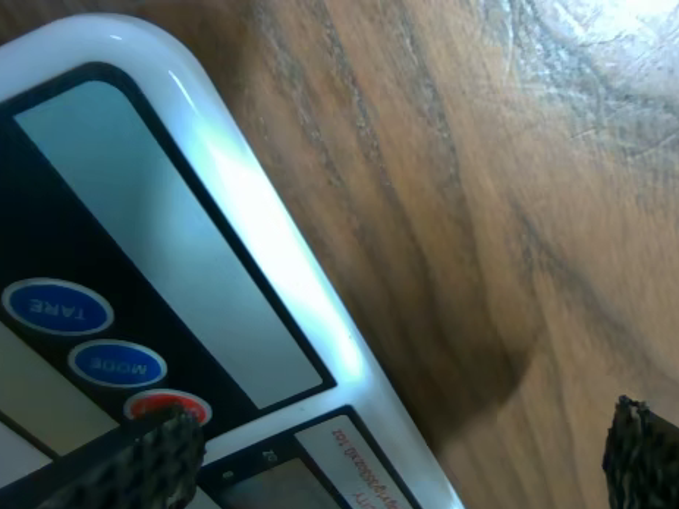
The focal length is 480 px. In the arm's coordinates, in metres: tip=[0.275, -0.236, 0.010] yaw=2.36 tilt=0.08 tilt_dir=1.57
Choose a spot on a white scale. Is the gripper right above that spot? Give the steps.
White scale: pixel (134, 292)
Going straight down, the gripper lands at: (399, 393)
Error right in the image ≈ -0.044 m
Error up in the image ≈ 0.033 m
Image right, in the arm's axes = (cos(yaw), sin(yaw)) = (cos(2.36), sin(2.36)) = (-0.710, 0.704)
Image up, in the arm's axes = (-sin(yaw), cos(yaw)) = (-0.704, -0.710)
Move = error right × image right + error up × image up = -0.044 × (-0.710, 0.704) + 0.033 × (-0.704, -0.710) = (0.008, -0.054) m
Target = tip + move = (0.275, -0.236) + (0.008, -0.054) = (0.283, -0.290) m
Distance to move = √(0.008² + (-0.054)²) = 0.055 m
Lined up (within 0.02 m)? 0.055 ≥ 0.02, so no
